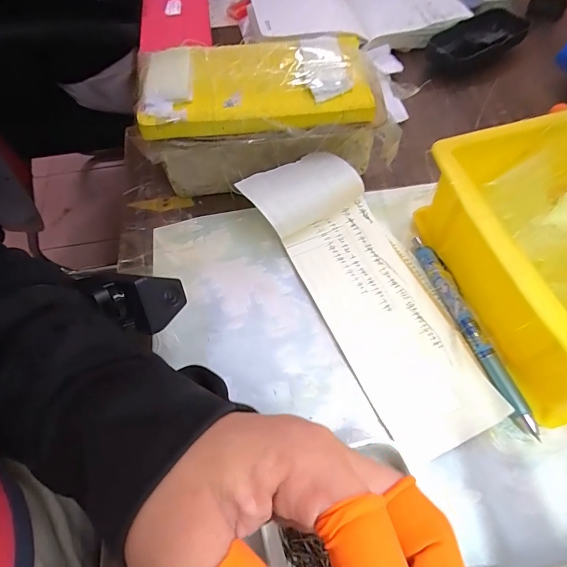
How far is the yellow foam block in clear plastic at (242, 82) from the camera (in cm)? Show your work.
Edges: (138, 96), (369, 81)
Physical span parallel to the image plane: about 15.6 cm
Span in pixels = sqrt((369 - 138)^2 + (96 - 81)^2) = 231 px
Focal length: about 400 px
Distance from the camera = focal length * physical span / span in pixels = 400 * 15.6 / 231 = 27.0 cm
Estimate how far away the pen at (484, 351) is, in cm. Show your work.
Edges: (415, 236), (537, 440)
Physical span parallel to the image plane: about 15.6 cm
Span in pixels = sqrt((537 - 415)^2 + (440 - 236)^2) = 238 px
Distance from the camera = focal length * physical span / span in pixels = 400 * 15.6 / 238 = 26.2 cm
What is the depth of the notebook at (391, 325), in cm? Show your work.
Edges: (282, 165), (464, 443)
Physical span parallel to the image plane: about 22.1 cm
Span in pixels = sqrt((464 - 282)^2 + (443 - 165)^2) = 332 px
Distance from the camera = focal length * physical span / span in pixels = 400 * 22.1 / 332 = 26.6 cm
